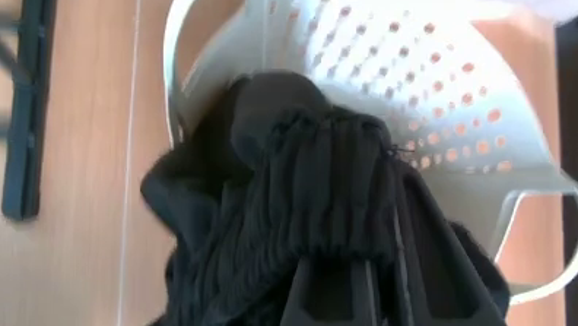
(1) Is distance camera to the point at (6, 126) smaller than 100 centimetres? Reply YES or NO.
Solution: YES.
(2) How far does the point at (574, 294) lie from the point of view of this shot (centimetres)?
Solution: 86.8 centimetres.
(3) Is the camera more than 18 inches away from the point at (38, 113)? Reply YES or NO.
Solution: YES.
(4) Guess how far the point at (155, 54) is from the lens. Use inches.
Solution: 31.6 inches.
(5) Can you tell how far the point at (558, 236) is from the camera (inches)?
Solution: 35.2 inches.
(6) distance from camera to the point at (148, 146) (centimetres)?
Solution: 77.3 centimetres.
